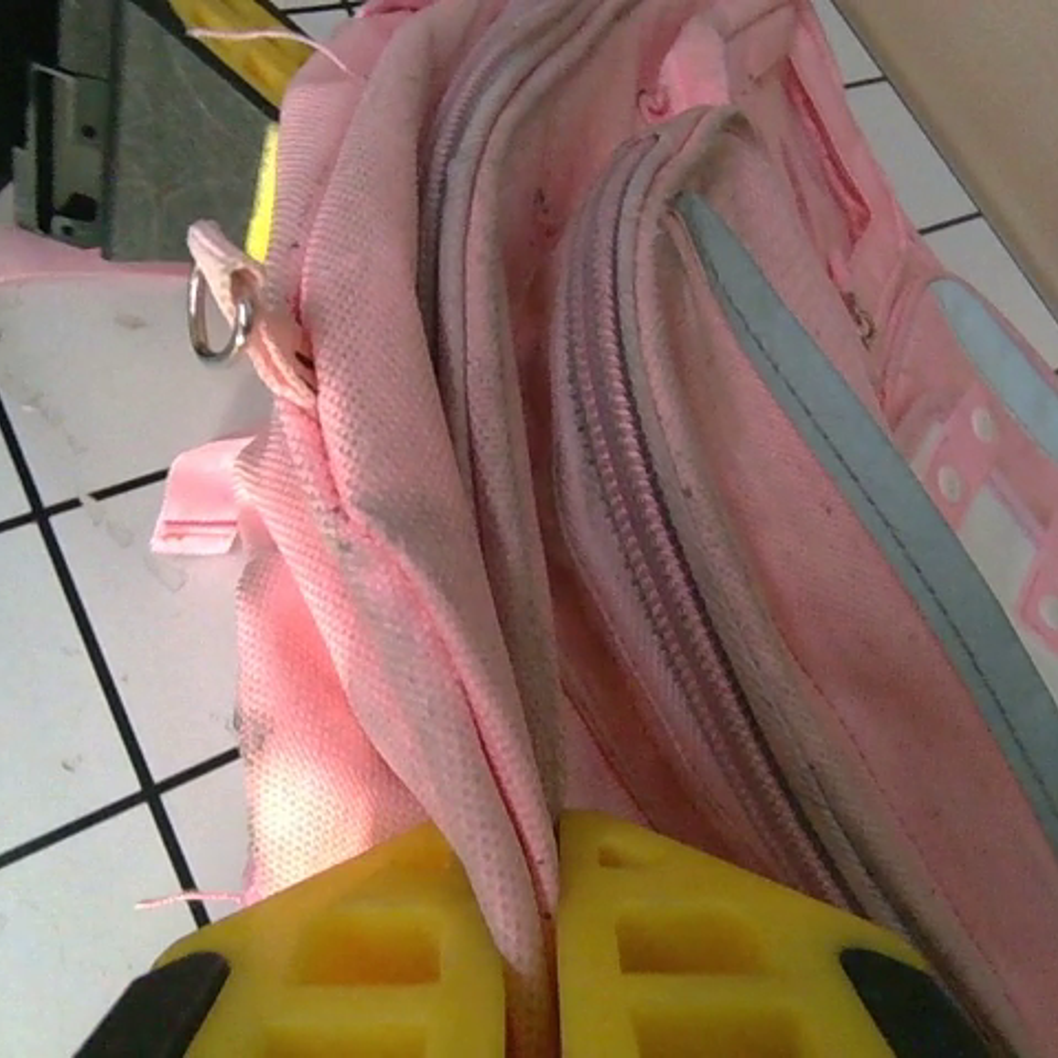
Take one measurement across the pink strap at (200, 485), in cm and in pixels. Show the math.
Actual size ≈ 3.7 cm
Edge pixels: (197, 553), (202, 445)
Size in the image = sqrt((202 - 197)^2 + (553 - 445)^2) = 108 px
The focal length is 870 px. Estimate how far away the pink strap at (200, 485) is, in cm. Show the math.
Depth = focal length * actual size / size in the image = 870 * 3.7 / 108 = 29.8 cm
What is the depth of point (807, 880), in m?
0.110
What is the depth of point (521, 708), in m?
0.077
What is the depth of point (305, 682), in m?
0.088
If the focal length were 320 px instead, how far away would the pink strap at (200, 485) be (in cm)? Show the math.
Depth = focal length * actual size / size in the image = 320 * 3.7 / 108 = 11.0 cm
